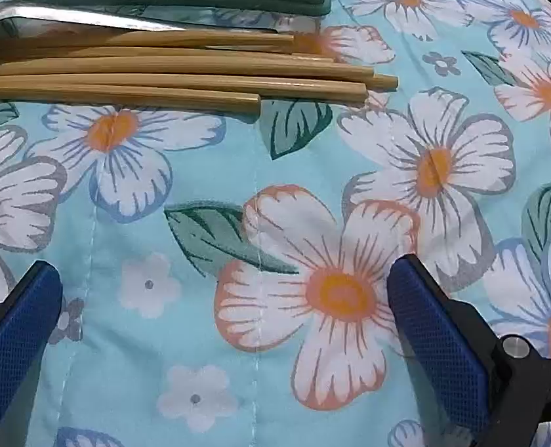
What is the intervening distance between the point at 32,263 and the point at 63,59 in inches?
3.48

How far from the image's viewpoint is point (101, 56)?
14.3 centimetres

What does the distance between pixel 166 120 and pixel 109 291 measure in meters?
0.063

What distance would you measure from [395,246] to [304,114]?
0.184ft

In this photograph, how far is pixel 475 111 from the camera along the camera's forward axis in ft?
0.466

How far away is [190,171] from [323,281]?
5.2 centimetres

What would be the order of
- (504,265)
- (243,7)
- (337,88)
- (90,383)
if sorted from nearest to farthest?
1. (90,383)
2. (504,265)
3. (337,88)
4. (243,7)

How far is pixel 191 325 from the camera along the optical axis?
0.327ft

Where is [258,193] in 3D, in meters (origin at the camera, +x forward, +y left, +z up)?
(0.121, 0.005, 0.009)

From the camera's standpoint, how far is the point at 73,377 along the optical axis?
9.0 centimetres

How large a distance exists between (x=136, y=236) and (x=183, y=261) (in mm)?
16

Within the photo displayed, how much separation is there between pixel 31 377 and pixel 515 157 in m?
0.171

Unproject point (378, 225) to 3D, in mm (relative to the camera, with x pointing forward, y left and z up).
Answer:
(118, -31, -1)

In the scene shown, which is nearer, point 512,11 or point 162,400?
point 162,400

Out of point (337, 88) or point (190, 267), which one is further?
point (337, 88)

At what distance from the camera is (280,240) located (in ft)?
0.373

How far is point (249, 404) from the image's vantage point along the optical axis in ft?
0.301

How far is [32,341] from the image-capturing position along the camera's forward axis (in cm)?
8.4

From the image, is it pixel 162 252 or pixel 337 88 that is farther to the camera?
pixel 337 88

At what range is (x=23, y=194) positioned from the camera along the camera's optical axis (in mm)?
112

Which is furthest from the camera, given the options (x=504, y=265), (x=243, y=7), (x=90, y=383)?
(x=243, y=7)

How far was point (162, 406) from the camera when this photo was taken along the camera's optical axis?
0.293 ft

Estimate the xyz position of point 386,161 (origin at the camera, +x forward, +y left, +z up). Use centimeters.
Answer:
(12.9, -3.7, 1.9)
